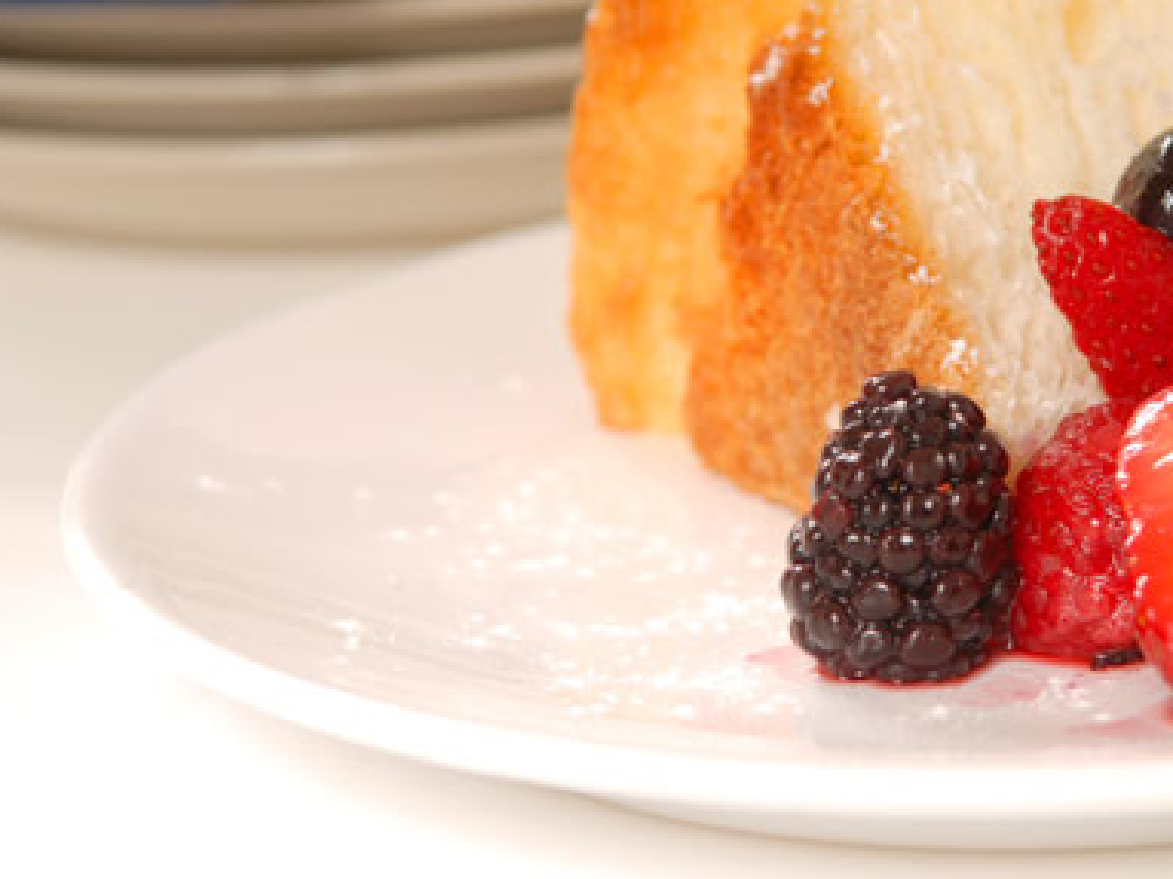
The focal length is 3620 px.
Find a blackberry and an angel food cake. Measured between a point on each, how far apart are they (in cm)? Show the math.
Blackberry: pixel (905, 540), depth ≈ 32.5 cm
Angel food cake: pixel (932, 50), depth ≈ 36.4 cm
Offset in the image plane ≈ 4.6 cm
Depth offset = 36.4 − 32.5 = 3.9 cm
Straight-line distance = √(offset in the image plane² + depth offset²) = √(4.6² + 3.9²) = 6.0 cm
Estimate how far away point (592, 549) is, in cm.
35.9
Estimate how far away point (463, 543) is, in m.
0.360
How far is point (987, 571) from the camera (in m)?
0.326
